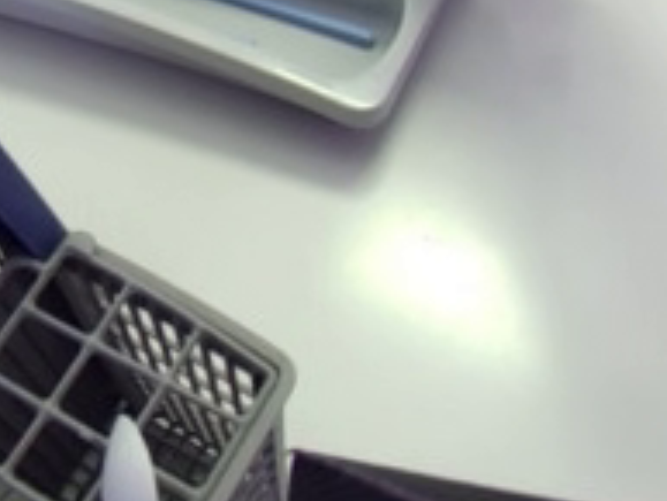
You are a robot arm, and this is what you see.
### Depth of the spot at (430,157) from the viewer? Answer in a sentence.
Relative to the camera, the spot at (430,157) sits at a depth of 13.3 inches.

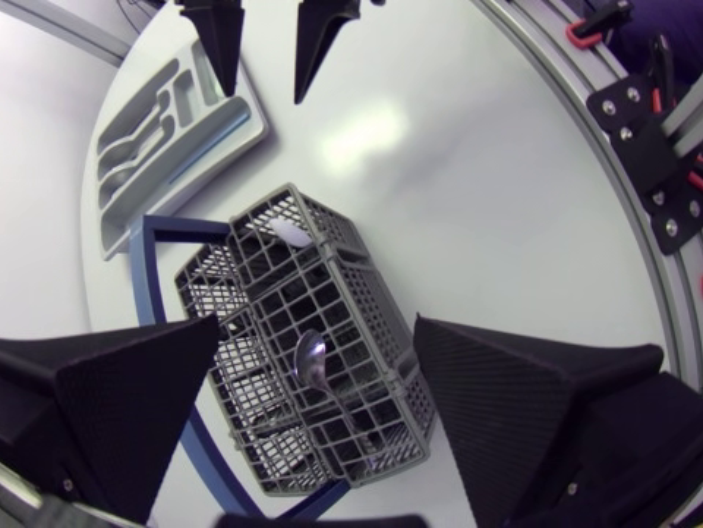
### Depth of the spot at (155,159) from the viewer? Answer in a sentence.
Relative to the camera, the spot at (155,159) sits at a depth of 16.0 inches.

